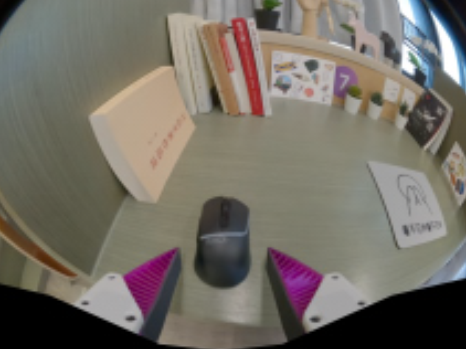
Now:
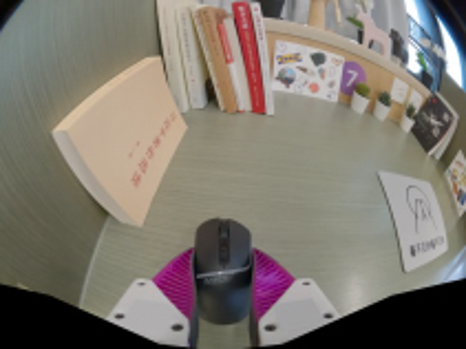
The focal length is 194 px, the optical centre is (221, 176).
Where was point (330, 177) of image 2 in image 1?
[320, 165]
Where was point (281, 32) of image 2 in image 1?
[276, 42]
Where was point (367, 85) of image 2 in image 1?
[359, 87]
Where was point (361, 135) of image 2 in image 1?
[352, 132]
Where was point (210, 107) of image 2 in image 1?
[215, 111]
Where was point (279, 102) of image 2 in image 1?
[277, 106]
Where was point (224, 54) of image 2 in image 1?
[226, 64]
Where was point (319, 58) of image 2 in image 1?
[312, 65]
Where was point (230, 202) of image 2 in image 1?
[232, 183]
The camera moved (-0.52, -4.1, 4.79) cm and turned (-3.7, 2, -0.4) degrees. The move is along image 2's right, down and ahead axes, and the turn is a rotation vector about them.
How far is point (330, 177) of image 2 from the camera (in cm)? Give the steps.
Same point in image 1: (320, 165)
Lens distortion: too large to triangulate
Depth by eye ≈ 27.0 cm
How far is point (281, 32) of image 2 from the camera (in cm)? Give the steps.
Same point in image 1: (276, 42)
Lens distortion: too large to triangulate
Depth by eye ≈ 37.7 cm
